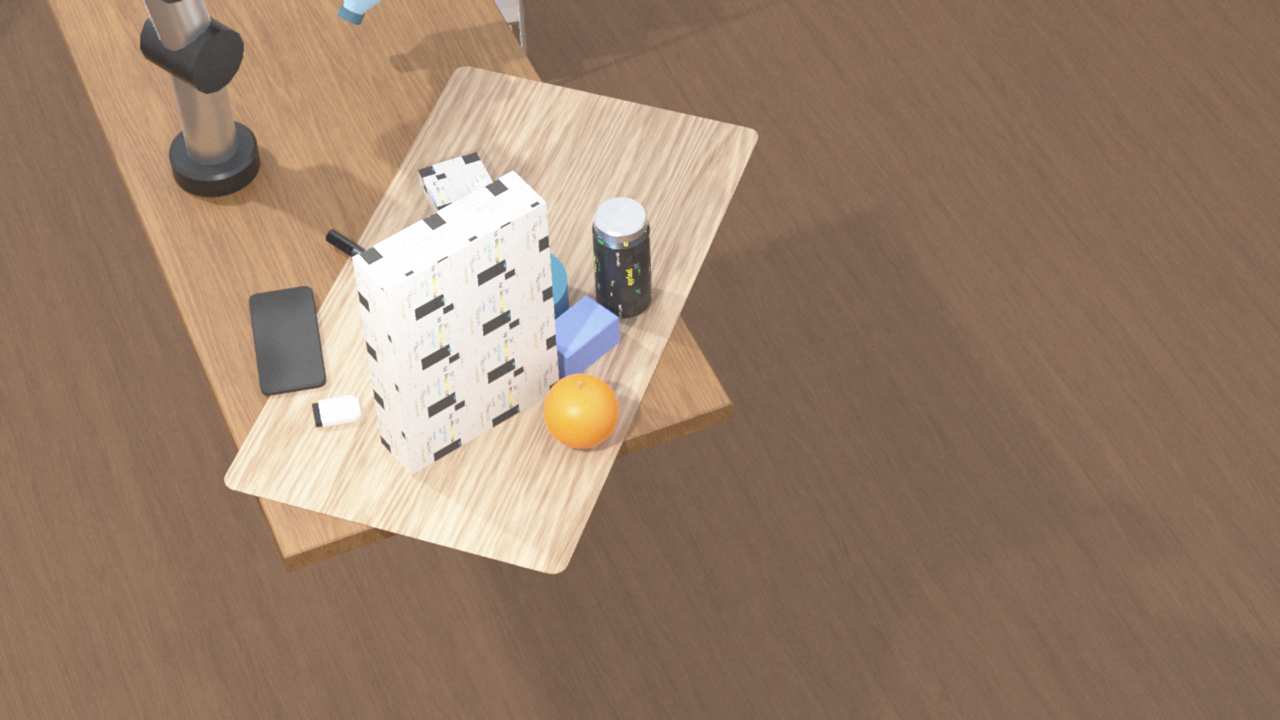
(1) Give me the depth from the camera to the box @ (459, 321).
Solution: 8.7ft
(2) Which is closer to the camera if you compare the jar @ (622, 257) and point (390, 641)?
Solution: the jar @ (622, 257)
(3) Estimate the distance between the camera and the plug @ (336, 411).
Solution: 9.2ft
